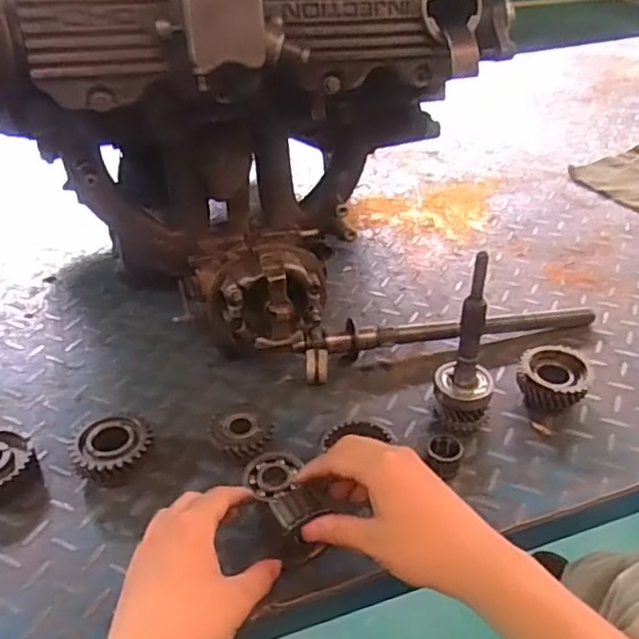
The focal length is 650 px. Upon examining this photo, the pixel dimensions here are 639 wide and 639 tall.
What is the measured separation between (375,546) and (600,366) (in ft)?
1.195

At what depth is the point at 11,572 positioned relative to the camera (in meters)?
0.484

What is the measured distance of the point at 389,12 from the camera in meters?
0.533

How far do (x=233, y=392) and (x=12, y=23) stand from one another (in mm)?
363

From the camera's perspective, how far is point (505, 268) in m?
0.814

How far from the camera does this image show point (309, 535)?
0.449 metres

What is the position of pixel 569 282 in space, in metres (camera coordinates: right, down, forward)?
(0.302, -0.045, 0.782)

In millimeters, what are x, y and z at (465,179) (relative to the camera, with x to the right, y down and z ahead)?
(225, -216, 996)

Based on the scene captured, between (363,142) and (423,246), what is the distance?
214mm

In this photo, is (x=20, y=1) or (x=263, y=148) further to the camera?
(x=263, y=148)

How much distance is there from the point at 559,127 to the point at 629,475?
764 mm

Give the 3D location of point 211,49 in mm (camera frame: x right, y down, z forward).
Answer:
(-79, -197, 475)

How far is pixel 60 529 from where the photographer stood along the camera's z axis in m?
0.514

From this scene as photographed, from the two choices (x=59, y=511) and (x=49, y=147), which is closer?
(x=59, y=511)

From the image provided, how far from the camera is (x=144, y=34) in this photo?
48.2cm

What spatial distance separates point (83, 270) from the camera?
0.810 metres

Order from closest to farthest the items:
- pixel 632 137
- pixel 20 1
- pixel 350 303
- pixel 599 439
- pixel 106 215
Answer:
pixel 20 1, pixel 599 439, pixel 106 215, pixel 350 303, pixel 632 137

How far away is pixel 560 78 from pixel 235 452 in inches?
44.17

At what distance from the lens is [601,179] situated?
97.9 centimetres

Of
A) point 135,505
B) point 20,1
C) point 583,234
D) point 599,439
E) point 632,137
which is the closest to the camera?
point 20,1

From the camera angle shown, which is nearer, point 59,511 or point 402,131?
point 59,511

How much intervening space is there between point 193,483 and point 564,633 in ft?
1.031

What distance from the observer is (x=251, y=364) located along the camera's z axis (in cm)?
67.0
